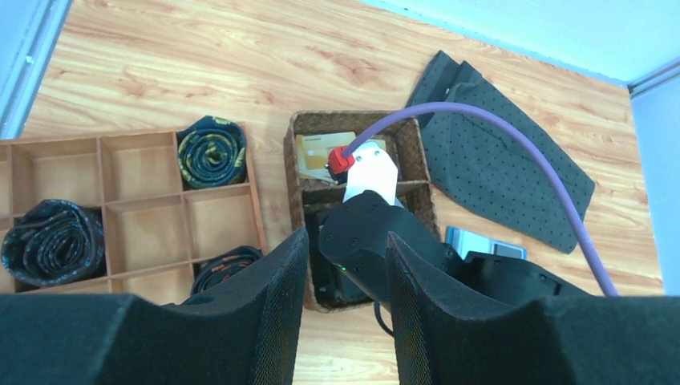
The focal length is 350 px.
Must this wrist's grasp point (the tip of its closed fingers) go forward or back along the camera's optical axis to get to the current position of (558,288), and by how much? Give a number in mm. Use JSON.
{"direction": "forward", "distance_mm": 67}

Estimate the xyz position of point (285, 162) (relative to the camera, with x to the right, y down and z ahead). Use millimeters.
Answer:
(-88, -49, 503)

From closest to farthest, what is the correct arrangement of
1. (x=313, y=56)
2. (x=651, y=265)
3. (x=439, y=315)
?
1. (x=439, y=315)
2. (x=313, y=56)
3. (x=651, y=265)

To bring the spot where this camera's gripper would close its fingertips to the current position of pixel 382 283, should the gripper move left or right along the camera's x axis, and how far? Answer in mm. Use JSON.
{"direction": "right", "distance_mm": 26}

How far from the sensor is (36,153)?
406 mm

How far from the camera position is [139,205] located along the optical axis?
0.424m

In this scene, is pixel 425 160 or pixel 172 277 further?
pixel 425 160

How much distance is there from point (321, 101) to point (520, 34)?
46.3cm

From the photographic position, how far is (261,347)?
69mm

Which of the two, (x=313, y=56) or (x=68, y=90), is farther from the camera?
(x=313, y=56)

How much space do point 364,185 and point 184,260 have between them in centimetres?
27.3

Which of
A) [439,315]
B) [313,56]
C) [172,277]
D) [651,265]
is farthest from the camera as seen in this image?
[651,265]

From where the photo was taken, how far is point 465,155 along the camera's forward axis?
0.595 meters

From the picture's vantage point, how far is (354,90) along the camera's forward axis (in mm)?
586

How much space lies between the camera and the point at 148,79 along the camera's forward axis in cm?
49.0

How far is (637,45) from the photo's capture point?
2.356 ft

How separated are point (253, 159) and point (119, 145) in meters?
0.168

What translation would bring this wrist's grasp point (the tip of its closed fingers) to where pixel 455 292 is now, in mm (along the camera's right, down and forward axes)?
(27, 5, -65)

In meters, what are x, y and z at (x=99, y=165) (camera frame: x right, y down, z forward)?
(-0.290, -0.036, 0.403)

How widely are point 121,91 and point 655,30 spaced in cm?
96.7

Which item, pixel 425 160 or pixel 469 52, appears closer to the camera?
pixel 425 160

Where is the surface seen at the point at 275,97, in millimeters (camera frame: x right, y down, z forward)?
(-110, -154, 540)

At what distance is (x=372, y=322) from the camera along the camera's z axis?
49.7 centimetres

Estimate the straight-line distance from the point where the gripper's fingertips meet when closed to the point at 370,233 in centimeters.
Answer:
7.3

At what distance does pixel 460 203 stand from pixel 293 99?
323mm

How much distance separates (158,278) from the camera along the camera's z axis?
42.5 centimetres

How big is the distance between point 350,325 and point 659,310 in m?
0.485
